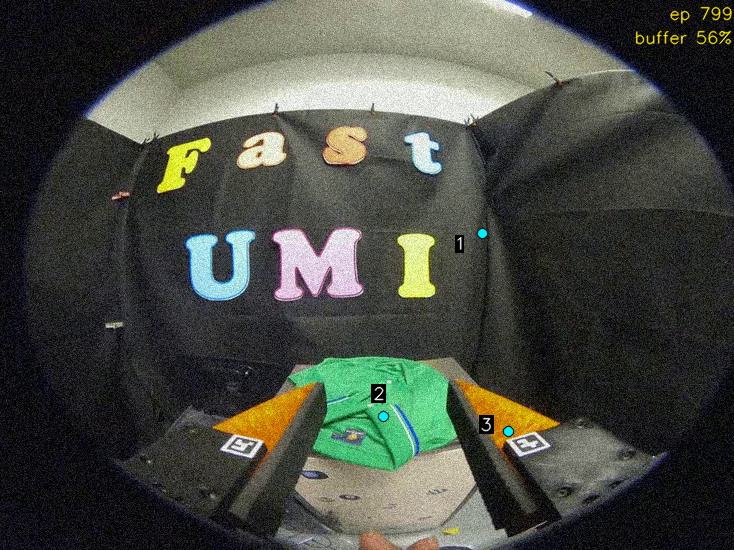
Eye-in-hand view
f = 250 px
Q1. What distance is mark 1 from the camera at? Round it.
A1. 113 centimetres.

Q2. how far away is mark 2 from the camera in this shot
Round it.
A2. 32 centimetres.

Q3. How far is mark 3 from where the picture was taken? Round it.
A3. 7 centimetres.

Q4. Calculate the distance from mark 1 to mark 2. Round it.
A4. 109 centimetres.

